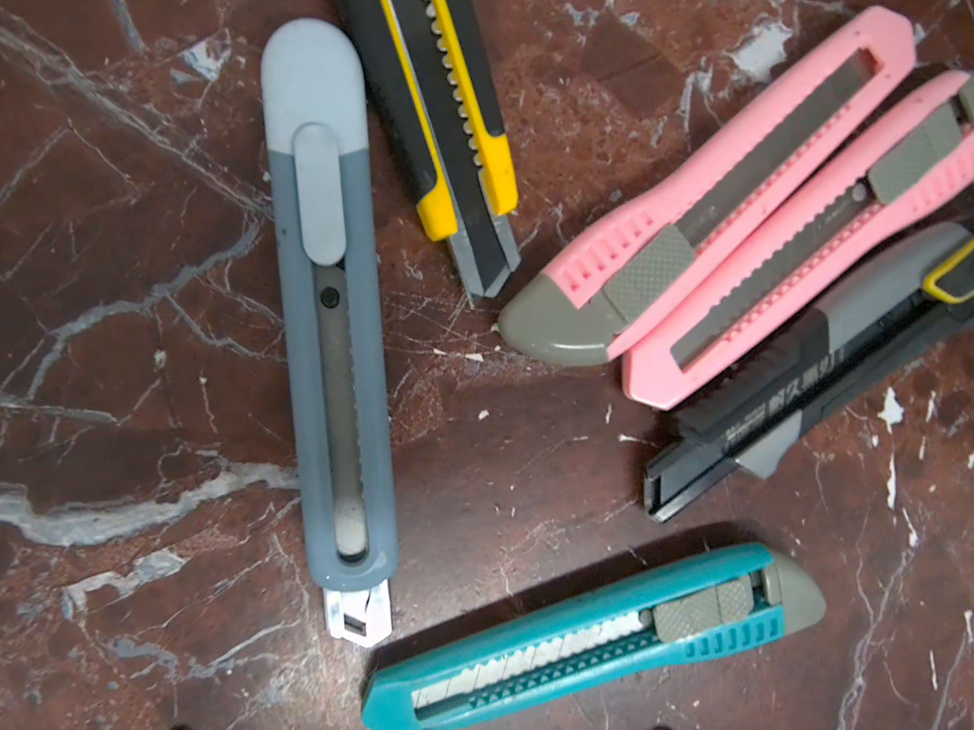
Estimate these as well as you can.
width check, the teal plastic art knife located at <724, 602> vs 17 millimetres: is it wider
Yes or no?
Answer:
yes
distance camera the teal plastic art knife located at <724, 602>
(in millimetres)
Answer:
The camera sees the teal plastic art knife located at <724, 602> at a depth of 184 millimetres.
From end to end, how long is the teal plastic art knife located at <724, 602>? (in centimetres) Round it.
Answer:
The object referred to as the teal plastic art knife located at <724, 602> is roughly 15 centimetres long.
